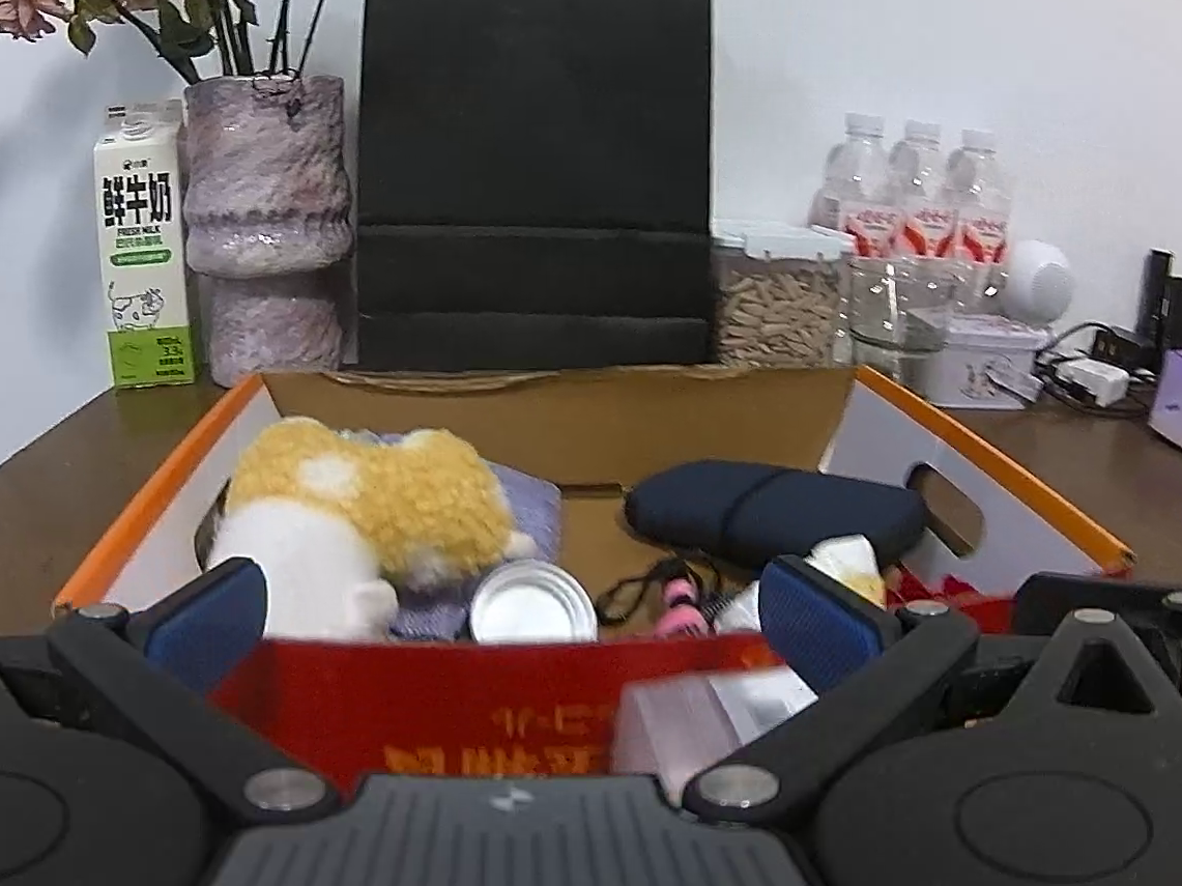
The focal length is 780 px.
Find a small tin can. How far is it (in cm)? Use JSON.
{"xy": [528, 597], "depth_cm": 25.5}
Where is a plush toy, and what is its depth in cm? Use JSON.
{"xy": [333, 513], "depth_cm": 24.1}
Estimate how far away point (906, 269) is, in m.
0.58
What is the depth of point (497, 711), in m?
0.18
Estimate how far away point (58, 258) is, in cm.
67.2
